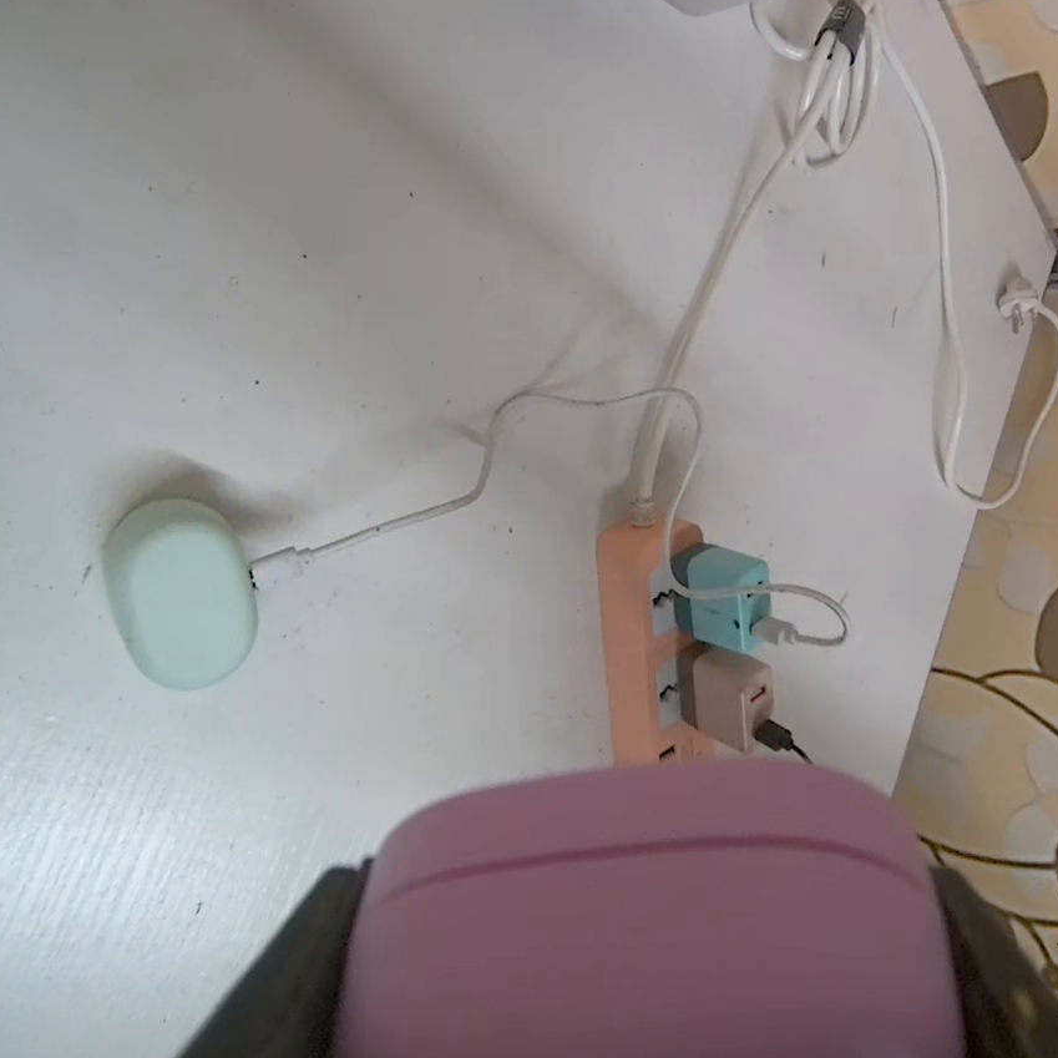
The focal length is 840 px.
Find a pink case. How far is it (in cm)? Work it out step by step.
Location: (651, 988)
Edges: (345, 973), (951, 973)
Span in pixels = 951 - 345 = 606 px
Physical span: about 5.1 cm
Distance from the camera = focal length * physical span / span in pixels = 840 * 5.1 / 606 = 7.1 cm
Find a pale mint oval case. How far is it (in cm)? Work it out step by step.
Location: (177, 568)
Edges: (156, 500), (206, 685)
Span in pixels = sqrt((206 - 156)^2 + (685 - 500)^2) = 192 px
Physical span: about 6.0 cm
Distance from the camera = focal length * physical span / span in pixels = 840 * 6.0 / 192 = 26.2 cm
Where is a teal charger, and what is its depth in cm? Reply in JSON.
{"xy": [708, 568], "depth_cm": 40.7}
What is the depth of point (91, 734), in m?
0.279
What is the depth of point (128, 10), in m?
0.263
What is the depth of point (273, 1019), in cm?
7.1
